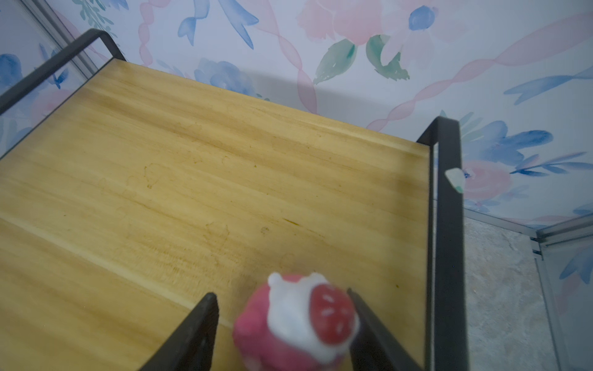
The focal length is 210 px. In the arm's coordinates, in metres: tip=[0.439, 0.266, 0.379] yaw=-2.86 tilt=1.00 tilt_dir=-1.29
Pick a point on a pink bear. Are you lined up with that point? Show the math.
Pink bear: pixel (298, 324)
Spot straight below the gripper: (278, 303)
Error right in the image ≈ 0.007 m
Error up in the image ≈ -0.006 m
Image right, in the arm's axes = (cos(yaw), sin(yaw)) = (cos(-2.86), sin(-2.86)) = (-0.961, -0.278)
Image up, in the arm's axes = (-sin(yaw), cos(yaw)) = (0.278, -0.961)
Move = error right × image right + error up × image up = 0.007 × (-0.961, -0.278) + (-0.006) × (0.278, -0.961) = (-0.008, 0.004) m
New position = tip + move = (0.439, 0.266) + (-0.008, 0.004) = (0.431, 0.270) m
Length of the move = √((-0.008)² + 0.004²) = 0.009 m
Lined up (within 0.02 m)? 0.009 < 0.02, so yes
